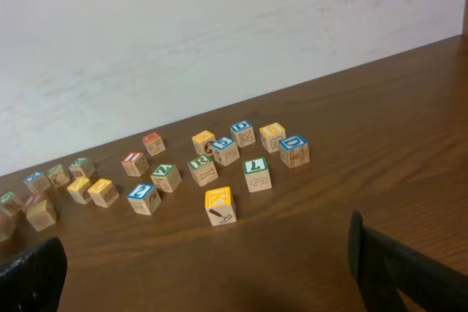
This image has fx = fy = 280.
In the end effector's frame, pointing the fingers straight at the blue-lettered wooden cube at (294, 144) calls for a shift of 12.2 centimetres to the right and 7.0 centimetres down.
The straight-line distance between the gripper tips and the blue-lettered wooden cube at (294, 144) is 30.7 centimetres.
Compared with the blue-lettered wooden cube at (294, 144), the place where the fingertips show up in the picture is lower.
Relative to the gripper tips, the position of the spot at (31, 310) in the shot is lower.
